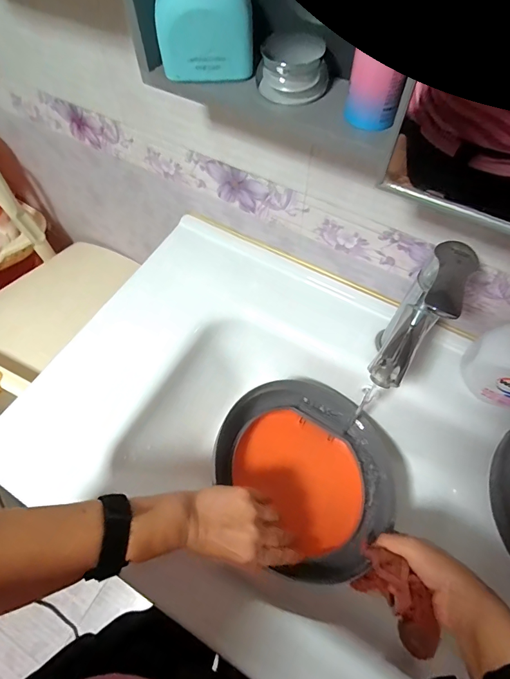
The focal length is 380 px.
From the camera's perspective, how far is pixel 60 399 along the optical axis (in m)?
0.534

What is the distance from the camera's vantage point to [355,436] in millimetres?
549

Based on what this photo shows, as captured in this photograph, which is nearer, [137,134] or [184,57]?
[184,57]

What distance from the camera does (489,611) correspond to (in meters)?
0.339

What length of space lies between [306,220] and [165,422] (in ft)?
1.136

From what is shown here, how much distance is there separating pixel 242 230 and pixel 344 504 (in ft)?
1.392

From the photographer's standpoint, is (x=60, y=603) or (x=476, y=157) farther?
(x=60, y=603)

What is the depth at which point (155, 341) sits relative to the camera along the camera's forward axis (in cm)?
62.5

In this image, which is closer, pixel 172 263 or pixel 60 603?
pixel 172 263

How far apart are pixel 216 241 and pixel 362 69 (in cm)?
41.0

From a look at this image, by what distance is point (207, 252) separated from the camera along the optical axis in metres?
0.661

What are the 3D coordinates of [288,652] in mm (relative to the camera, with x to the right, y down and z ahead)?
(33, 305, 371)

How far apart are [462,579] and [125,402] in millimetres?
485

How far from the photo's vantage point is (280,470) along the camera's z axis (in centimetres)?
50.5

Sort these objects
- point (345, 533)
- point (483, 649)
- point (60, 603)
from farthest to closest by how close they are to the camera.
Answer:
1. point (60, 603)
2. point (345, 533)
3. point (483, 649)

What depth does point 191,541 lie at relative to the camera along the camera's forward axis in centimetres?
36.5

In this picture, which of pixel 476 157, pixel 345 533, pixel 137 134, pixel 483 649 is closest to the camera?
pixel 483 649

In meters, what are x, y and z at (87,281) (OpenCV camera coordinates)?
(-0.412, -0.142, 0.940)

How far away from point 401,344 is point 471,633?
26.6cm

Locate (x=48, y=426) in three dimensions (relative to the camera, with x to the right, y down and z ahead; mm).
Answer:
(-286, 121, 527)

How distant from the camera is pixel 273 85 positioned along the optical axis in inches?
13.25

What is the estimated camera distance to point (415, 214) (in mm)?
426

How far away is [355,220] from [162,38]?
0.920ft
